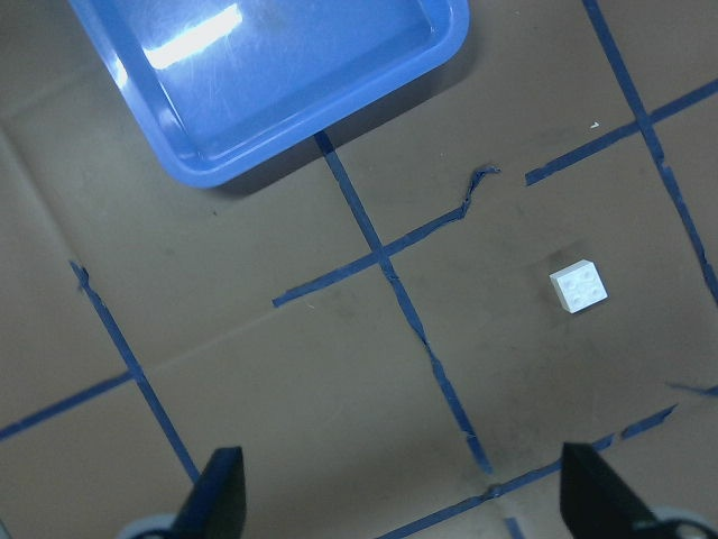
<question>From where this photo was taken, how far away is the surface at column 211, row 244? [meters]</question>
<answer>About 0.447 meters.</answer>
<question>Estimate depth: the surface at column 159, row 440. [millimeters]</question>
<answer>Roughly 472 millimeters.</answer>
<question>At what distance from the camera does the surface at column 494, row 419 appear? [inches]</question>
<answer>I'd estimate 18.0 inches.</answer>
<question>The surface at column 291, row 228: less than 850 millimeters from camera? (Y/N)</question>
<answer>Y</answer>
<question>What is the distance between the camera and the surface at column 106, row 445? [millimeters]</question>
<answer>Close to 474 millimeters.</answer>
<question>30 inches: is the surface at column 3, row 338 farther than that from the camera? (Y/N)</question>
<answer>N</answer>
